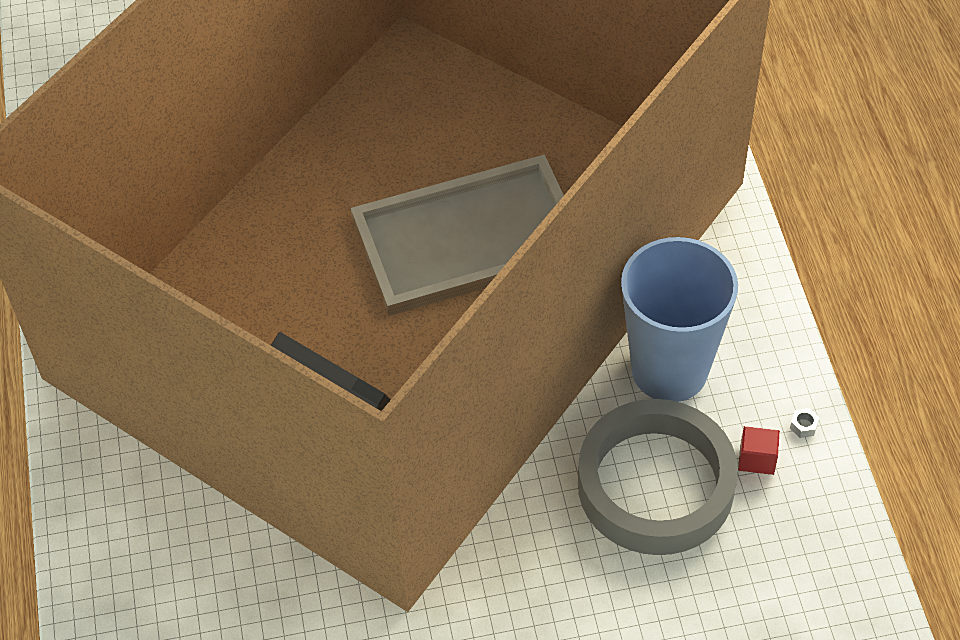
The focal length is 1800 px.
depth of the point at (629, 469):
1140 mm.
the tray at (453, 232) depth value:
1244 mm.
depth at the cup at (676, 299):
1162 mm.
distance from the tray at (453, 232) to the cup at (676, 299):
173 mm.
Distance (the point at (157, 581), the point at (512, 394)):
250 mm.
